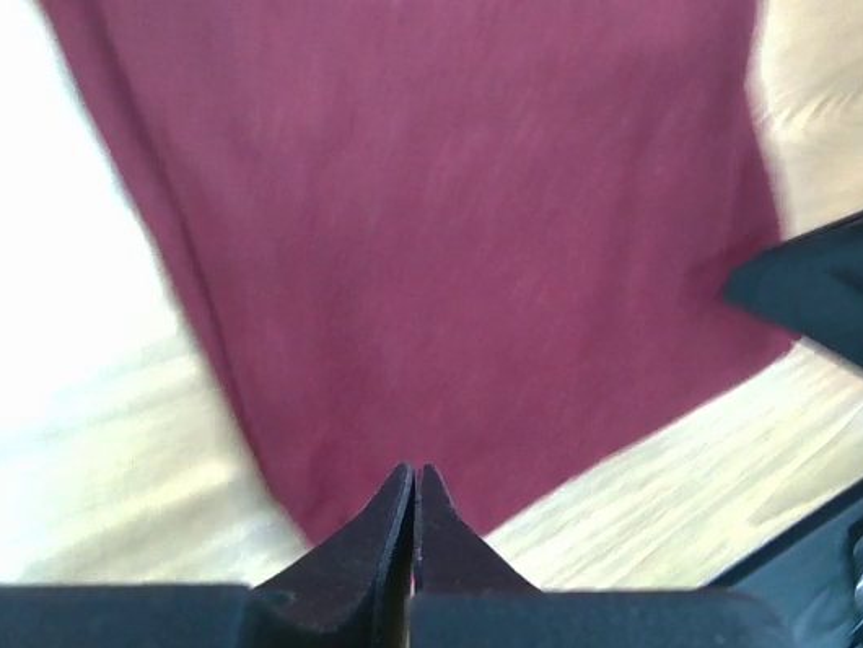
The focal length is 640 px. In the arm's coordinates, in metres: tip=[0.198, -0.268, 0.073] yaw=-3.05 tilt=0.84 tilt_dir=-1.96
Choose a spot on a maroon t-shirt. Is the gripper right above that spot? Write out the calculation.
Maroon t-shirt: at (453, 227)
Spot straight below the gripper: (337, 433)
Error right in the picture ≈ 0.041 m
Error up in the picture ≈ 0.065 m
Picture right, in the arm's axes = (cos(yaw), sin(yaw)) = (cos(-3.05), sin(-3.05)) = (-0.996, -0.091)
Picture up, in the arm's axes = (-sin(yaw), cos(yaw)) = (0.091, -0.996)
Move = error right * picture right + error up * picture up = 0.041 * (-0.996, -0.091) + 0.065 * (0.091, -0.996) = (-0.035, -0.068) m
Target = tip + move = (0.198, -0.268) + (-0.035, -0.068) = (0.163, -0.336) m
Length of the move = sqrt((-0.035)^2 + (-0.068)^2) = 0.076 m
Lined up (within 0.02 m)? 0.076 >= 0.02, so no
